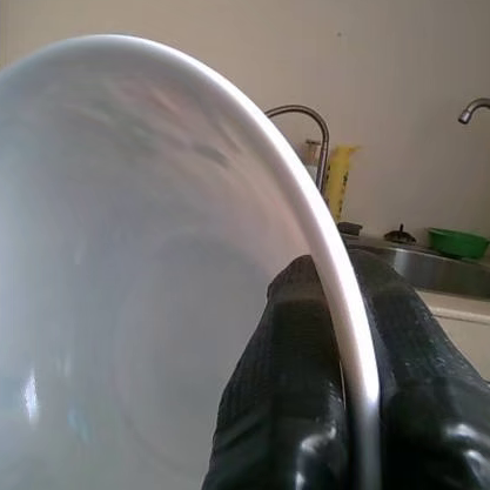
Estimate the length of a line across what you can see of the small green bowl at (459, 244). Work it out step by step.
Real size ≈ 12.5 cm
Endpoints: (428, 240), (487, 249)
Apparent size = √((487 - 428)² + (249 - 240)²) = 60 px
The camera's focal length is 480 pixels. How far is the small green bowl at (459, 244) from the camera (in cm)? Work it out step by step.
Distance = focal length × real size / apparent size = 480 × 12.5 / 60 = 100.0 cm
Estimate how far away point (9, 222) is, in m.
0.131
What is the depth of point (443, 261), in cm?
100.5
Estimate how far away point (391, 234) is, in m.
1.111
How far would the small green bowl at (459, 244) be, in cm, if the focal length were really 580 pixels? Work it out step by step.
Distance = focal length × real size / apparent size = 580 × 12.5 / 60 = 120.8 cm
